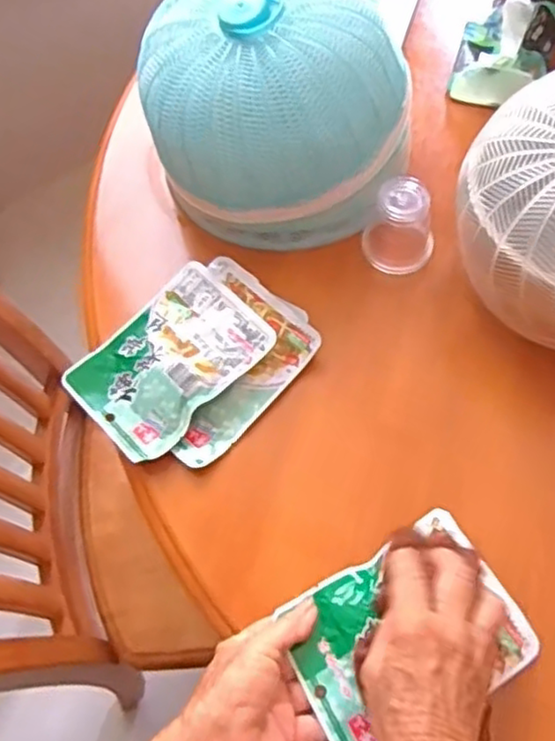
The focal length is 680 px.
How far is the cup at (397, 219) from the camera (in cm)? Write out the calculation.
Endpoints: (398, 176), (398, 275)
Actual size ~ 9.0 cm
Apparent size = 275 - 176 = 99 px
Distance from the camera = focal length * actual size / apparent size = 680 * 9.0 / 99 = 61.8 cm
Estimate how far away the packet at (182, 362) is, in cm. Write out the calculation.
Endpoints: (100, 427), (241, 300)
Actual size ~ 15.9 cm
Apparent size = sqrt((241 - 100)**2 + (427 - 300)**2) = 190 px
Distance from the camera = focal length * actual size / apparent size = 680 * 15.9 / 190 = 56.9 cm
